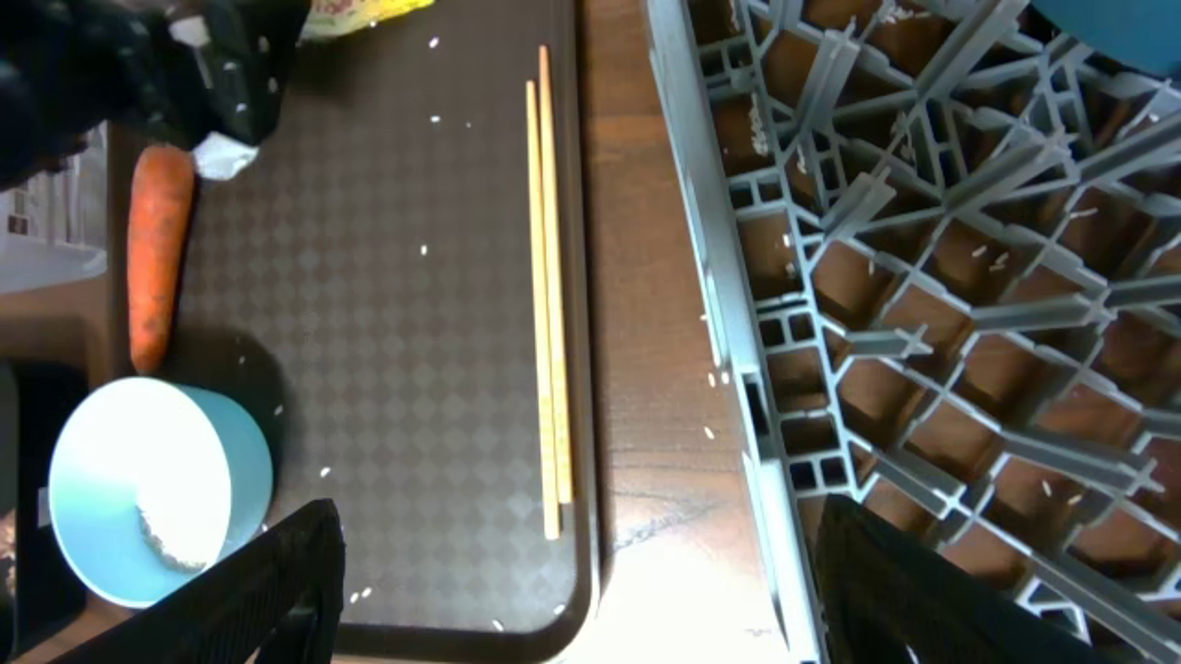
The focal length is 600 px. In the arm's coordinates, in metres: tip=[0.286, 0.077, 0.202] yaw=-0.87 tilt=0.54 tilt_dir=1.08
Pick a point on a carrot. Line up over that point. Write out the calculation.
Carrot: at (167, 172)
Spot straight below the gripper: (680, 428)
Error right in the picture ≈ -0.294 m
Error up in the picture ≈ 0.143 m
Picture right, in the arm's axes = (cos(yaw), sin(yaw)) = (cos(-0.87), sin(-0.87)) = (0.645, -0.764)
Picture up, in the arm's axes = (-sin(yaw), cos(yaw)) = (0.764, 0.645)
Move = error right × picture right + error up × picture up = -0.294 × (0.645, -0.764) + 0.143 × (0.764, 0.645) = (-0.080, 0.317) m
Goal = tip + move = (0.286, 0.077) + (-0.080, 0.317) = (0.206, 0.394) m
Distance to move = √((-0.080)² + 0.317²) = 0.327 m
Lined up already (within 0.02 m)? 0.327 ≥ 0.02, so no
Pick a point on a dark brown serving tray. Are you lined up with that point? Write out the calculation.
Dark brown serving tray: at (358, 331)
Spot straight below the gripper: (680, 428)
Error right in the picture ≈ -0.180 m
Error up in the picture ≈ 0.051 m
Picture right, in the arm's axes = (cos(yaw), sin(yaw)) = (cos(-0.87), sin(-0.87)) = (0.645, -0.764)
Picture up, in the arm's axes = (-sin(yaw), cos(yaw)) = (0.764, 0.645)
Move = error right × picture right + error up × picture up = -0.180 × (0.645, -0.764) + 0.051 × (0.764, 0.645) = (-0.077, 0.170) m
Goal = tip + move = (0.286, 0.077) + (-0.077, 0.170) = (0.209, 0.247) m
Distance to move = √((-0.077)² + 0.170²) = 0.187 m
Lined up (within 0.02 m)? 0.187 ≥ 0.02, so no
